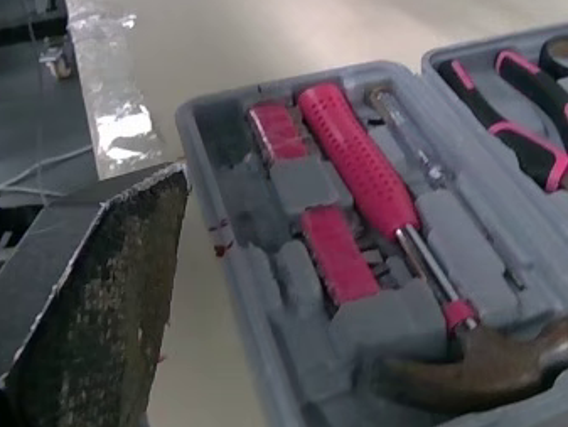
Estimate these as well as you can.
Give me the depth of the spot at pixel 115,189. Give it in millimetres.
It's about 83 millimetres away.
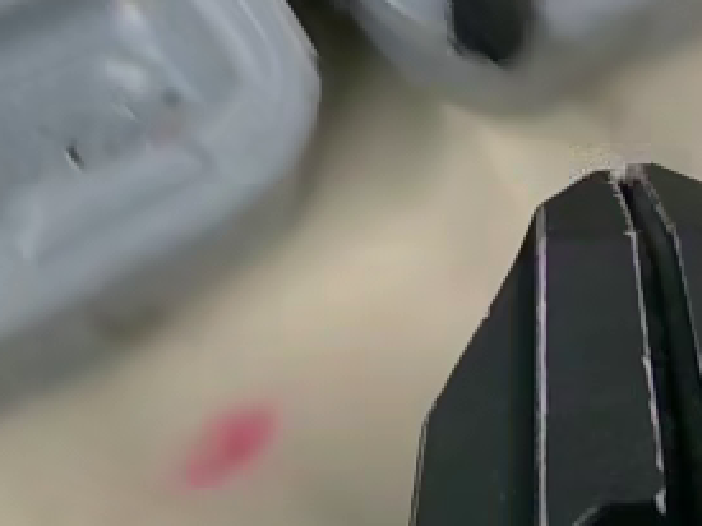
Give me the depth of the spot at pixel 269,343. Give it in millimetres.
It's about 107 millimetres away.
